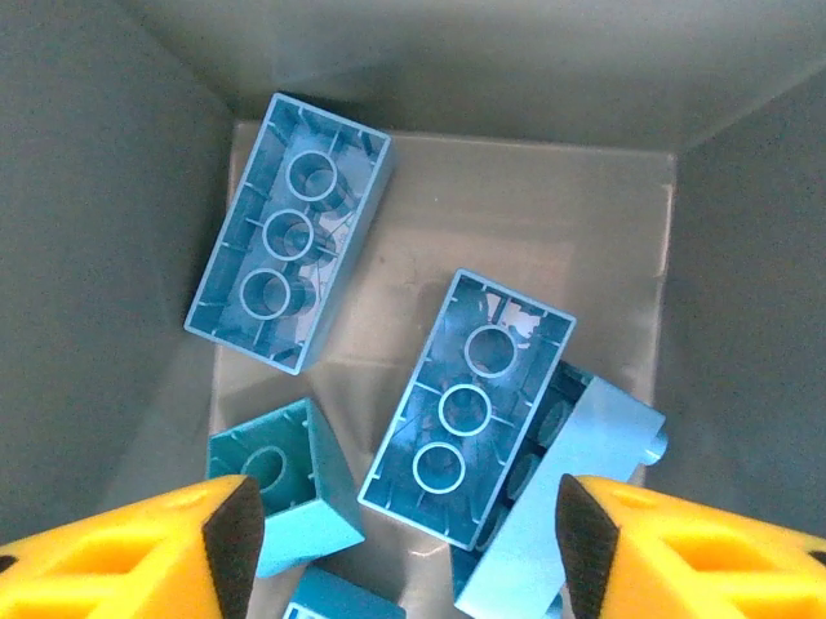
Where does the dark grey-blue bin at pixel 116,257 sit laterally compared with the fingertips? 5.7 centimetres to the left.
If the hand keeps moving straight where it points, how far until the fingertips are level with the dark grey-blue bin at pixel 116,257? 2.6 centimetres.
I'd like to know the vertical offset, gripper frame, from my fingers' line to the dark grey-blue bin at pixel 116,257. 3.8 centimetres up.
